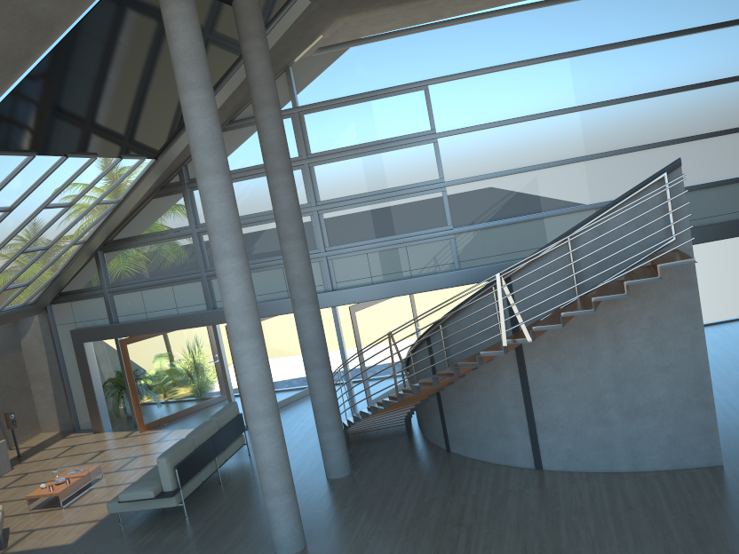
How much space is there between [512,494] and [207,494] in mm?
4701

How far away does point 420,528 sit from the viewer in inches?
356

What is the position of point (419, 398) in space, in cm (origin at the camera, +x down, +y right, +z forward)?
(168, 70, 1090)

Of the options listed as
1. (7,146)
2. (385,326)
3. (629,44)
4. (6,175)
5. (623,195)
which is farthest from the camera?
(385,326)

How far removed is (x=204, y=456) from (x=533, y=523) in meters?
5.19

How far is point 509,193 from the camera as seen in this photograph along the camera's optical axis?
47.3ft

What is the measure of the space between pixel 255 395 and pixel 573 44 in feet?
29.7

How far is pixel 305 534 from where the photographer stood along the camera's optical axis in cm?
950

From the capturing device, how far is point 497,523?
28.8 feet

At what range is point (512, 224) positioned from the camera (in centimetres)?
1445

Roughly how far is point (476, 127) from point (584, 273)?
563 cm

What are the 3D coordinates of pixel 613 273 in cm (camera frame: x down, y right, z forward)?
(-5, 286, 920)

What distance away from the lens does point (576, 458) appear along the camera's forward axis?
979 cm

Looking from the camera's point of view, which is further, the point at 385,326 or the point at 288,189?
the point at 385,326

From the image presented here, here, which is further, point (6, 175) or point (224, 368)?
point (224, 368)

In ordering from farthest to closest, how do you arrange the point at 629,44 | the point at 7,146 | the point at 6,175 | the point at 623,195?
the point at 629,44, the point at 6,175, the point at 7,146, the point at 623,195

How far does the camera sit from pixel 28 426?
17.6 m

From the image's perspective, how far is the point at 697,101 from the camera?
554 inches

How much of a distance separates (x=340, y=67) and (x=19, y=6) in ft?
24.4

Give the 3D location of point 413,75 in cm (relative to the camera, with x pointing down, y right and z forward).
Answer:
(-367, 80, 1436)

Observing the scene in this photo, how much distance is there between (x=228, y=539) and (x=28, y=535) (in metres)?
3.51

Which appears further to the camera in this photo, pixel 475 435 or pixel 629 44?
pixel 629 44

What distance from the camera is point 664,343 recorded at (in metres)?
9.14
